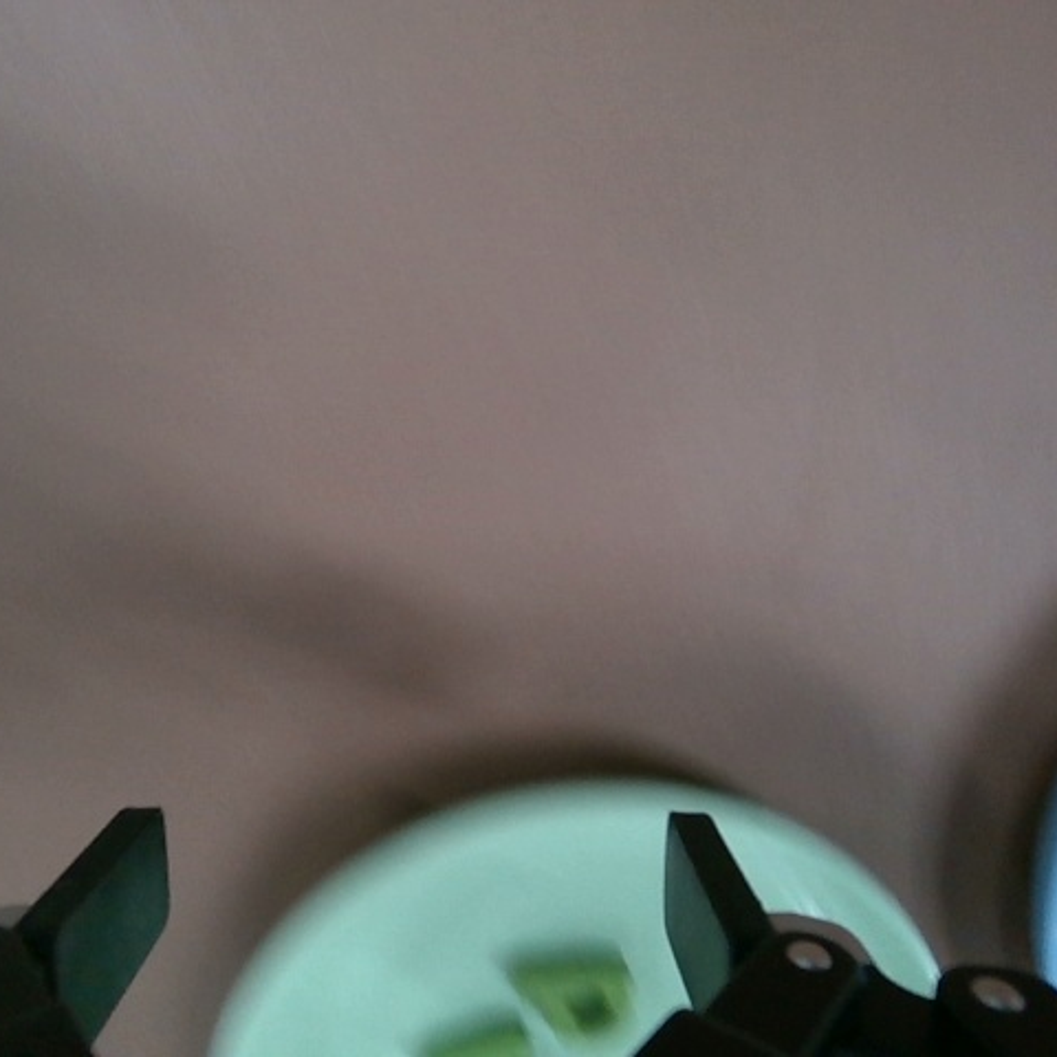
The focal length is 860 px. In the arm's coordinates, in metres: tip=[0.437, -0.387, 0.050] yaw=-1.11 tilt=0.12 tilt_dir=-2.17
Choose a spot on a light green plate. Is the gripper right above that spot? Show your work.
Light green plate: at (386, 967)
Where the gripper would land: (415, 730)
Gap right in the image ≈ -0.010 m
Gap up in the image ≈ -0.064 m
Image right, in the arm's axes = (cos(yaw), sin(yaw)) = (cos(-1.11), sin(-1.11)) = (0.445, -0.896)
Image up, in the arm's axes = (-sin(yaw), cos(yaw)) = (0.896, 0.445)
Move = gap right · image right + gap up · image up = -0.010 · (0.445, -0.896) + (-0.064) · (0.896, 0.445) = (-0.062, -0.020) m
New position = tip + move = (0.437, -0.387) + (-0.062, -0.020) = (0.375, -0.407) m
Length of the move = √((-0.062)² + (-0.020)²) = 0.065 m
Lined up (within 0.02 m)? 0.065 ≥ 0.02, so no
